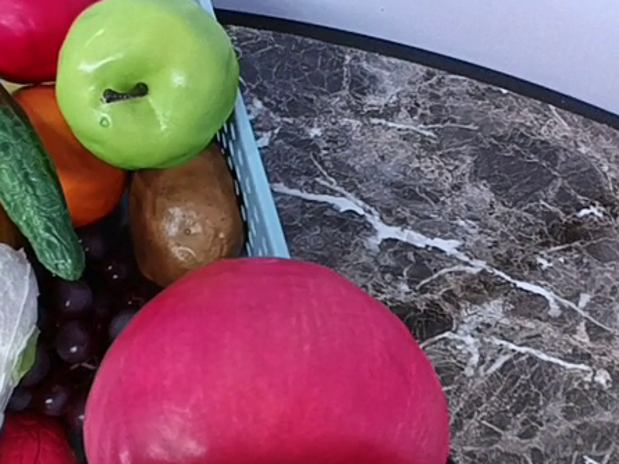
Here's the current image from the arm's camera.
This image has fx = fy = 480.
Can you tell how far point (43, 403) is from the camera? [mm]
182

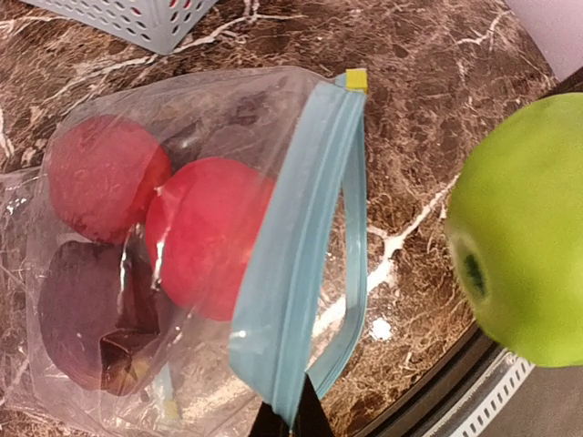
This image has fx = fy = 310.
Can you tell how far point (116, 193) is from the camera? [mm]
137

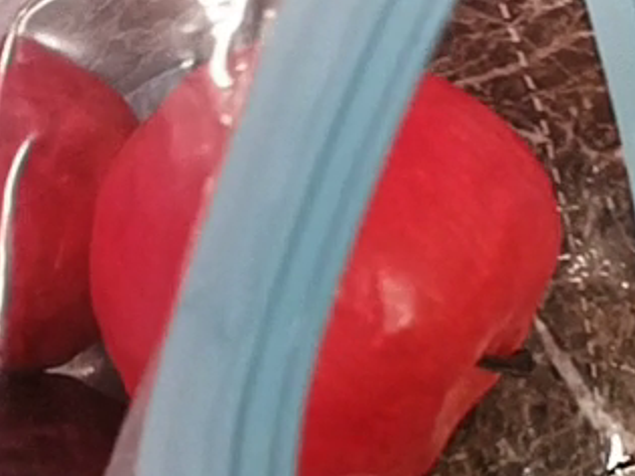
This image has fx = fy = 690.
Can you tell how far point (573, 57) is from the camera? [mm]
150

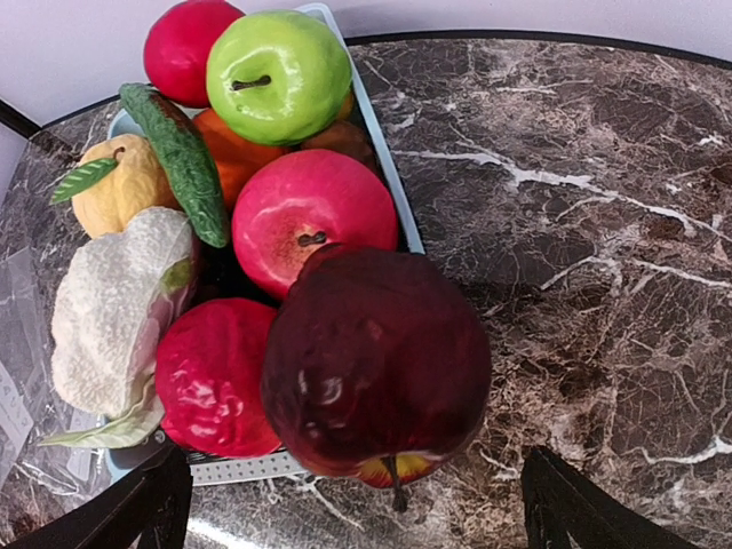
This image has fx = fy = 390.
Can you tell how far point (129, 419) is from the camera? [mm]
160

